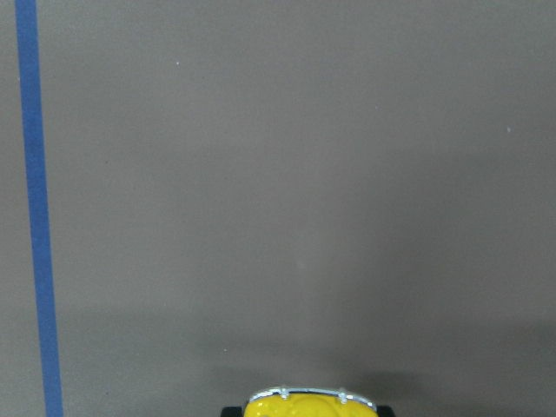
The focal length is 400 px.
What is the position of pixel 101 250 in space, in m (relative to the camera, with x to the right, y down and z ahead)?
(-0.092, 0.021, 0.210)

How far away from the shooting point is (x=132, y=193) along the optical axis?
0.672ft

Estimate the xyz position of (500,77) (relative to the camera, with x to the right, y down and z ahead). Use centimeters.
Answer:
(10.6, -6.3, 19.2)

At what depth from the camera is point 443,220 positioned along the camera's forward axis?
0.666 ft

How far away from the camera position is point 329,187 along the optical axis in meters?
0.202

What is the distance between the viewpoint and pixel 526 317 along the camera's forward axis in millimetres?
209

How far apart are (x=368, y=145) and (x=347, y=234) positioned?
0.151 ft

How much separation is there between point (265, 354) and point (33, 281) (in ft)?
0.425

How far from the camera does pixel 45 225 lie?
209 millimetres

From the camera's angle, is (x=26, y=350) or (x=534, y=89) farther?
(x=26, y=350)

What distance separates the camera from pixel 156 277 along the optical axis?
0.212 m

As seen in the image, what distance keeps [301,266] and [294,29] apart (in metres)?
0.116

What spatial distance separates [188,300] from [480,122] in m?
0.172

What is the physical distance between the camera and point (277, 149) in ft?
0.653

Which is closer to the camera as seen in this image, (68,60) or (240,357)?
(68,60)

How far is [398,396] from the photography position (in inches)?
8.65

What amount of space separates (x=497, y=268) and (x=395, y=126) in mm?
90

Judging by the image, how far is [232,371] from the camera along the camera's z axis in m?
0.220

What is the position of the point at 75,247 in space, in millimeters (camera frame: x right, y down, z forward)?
(-106, 19, 210)

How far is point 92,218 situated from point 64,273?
0.034 metres
